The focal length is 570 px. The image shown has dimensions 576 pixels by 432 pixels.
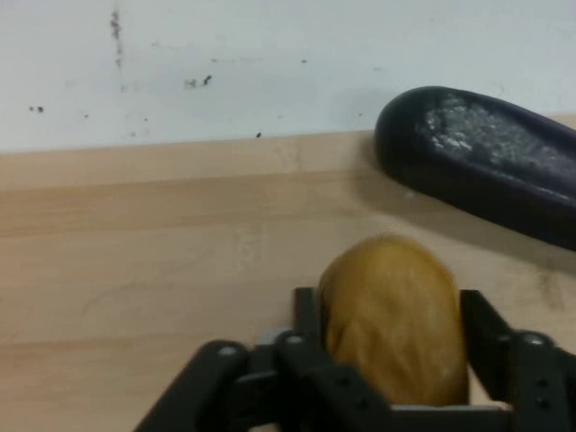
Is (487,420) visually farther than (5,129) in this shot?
No

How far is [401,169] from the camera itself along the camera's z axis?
0.240 m

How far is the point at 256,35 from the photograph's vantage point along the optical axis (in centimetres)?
31.9

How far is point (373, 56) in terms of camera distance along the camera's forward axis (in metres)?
0.310

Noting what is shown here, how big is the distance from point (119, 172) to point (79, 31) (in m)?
0.106

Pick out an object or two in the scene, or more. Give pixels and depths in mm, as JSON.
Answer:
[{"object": "potato", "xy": [395, 314], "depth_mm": 154}, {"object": "board", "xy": [132, 270], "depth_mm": 254}]

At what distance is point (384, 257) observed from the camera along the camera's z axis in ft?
0.547

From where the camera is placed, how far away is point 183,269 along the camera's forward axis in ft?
0.830

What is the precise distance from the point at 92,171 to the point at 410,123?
0.149 m

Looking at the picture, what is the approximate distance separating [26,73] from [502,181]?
254 mm

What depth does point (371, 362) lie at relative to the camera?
0.485 feet

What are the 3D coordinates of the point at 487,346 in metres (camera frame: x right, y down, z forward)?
(0.051, 0.033, 0.147)

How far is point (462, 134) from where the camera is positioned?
0.227 metres

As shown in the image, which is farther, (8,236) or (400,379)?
(8,236)

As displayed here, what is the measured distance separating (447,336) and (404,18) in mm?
219

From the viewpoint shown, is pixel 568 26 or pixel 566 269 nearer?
pixel 566 269

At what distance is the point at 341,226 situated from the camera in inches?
10.07

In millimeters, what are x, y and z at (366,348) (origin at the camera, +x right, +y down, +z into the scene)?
(21, 35, 150)
